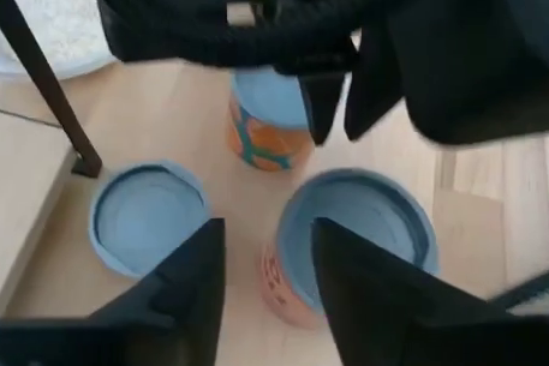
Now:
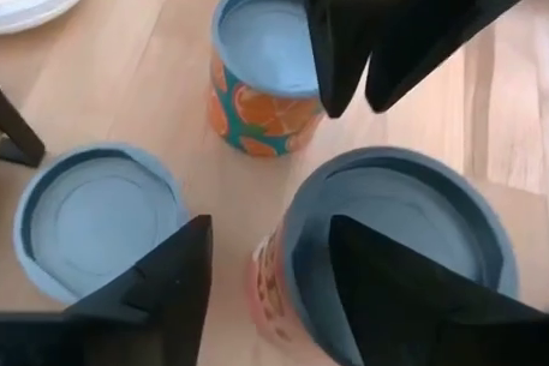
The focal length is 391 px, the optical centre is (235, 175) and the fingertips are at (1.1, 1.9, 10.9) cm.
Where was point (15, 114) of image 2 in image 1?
[86, 139]
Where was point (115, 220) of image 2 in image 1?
[159, 217]
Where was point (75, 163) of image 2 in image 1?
[128, 176]
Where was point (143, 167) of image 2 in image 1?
[179, 178]
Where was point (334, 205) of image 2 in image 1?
[315, 210]
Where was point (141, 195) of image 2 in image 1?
[177, 199]
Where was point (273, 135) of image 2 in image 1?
[277, 154]
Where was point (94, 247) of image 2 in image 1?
[146, 236]
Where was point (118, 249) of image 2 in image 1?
[163, 236]
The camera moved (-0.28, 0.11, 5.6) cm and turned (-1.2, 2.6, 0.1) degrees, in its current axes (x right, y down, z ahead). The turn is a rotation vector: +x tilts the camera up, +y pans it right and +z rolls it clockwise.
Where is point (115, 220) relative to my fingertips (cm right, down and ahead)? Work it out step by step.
In image 1: (159, 217)
Lens distortion: small
Without the rotation = (159, 217) rotated by (1.2, -2.6, -0.1) degrees = (141, 209)
Parallax in x = 141 - 115 = 26 px
Pixels from centre = 141 - 235 = -94 px
Depth = (focal length * move right - pixels from centre * move ahead) / parallax = (391 * (-0.28) - (-94) * 5.6) / 26 = (-109.48 - (-526.4)) / 26 = 416.92 / 26 = 16.0 cm
Right of the camera = (x - centre x) * depth / focal length = (115 - 235) * 16.0 / 391 = -4.9 cm
Down from the camera = (y - centre y) * depth / focal length = (220 - 175) * 16.0 / 391 = 1.8 cm
Offset = (right, down, depth) - fingertips = (-4.9, 1.8, 16.0) - (1.1, 1.9, 10.9) = (-6.0, -0.1, 5.1) cm
Between the fingers? no
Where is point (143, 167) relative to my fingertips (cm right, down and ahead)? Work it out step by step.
In image 1: (179, 178)
Lens distortion: small
Without the rotation = (179, 178) rotated by (1.2, -2.6, -0.1) degrees = (161, 170)
Parallax in x = 161 - 143 = 18 px
Pixels from centre = 161 - 235 = -74 px
Depth = (focal length * move right - pixels from centre * move ahead) / parallax = (391 * (-0.28) - (-74) * 5.6) / 18 = (-109.48 - (-414.4)) / 18 = 304.92 / 18 = 16.9 cm
Right of the camera = (x - centre x) * depth / focal length = (143 - 235) * 16.9 / 391 = -4.0 cm
Down from the camera = (y - centre y) * depth / focal length = (167 - 175) * 16.9 / 391 = -0.3 cm
Offset = (right, down, depth) - fingertips = (-4.0, -0.3, 16.9) - (1.1, 1.9, 10.9) = (-5.1, -2.2, 6.0) cm
Between the fingers? no
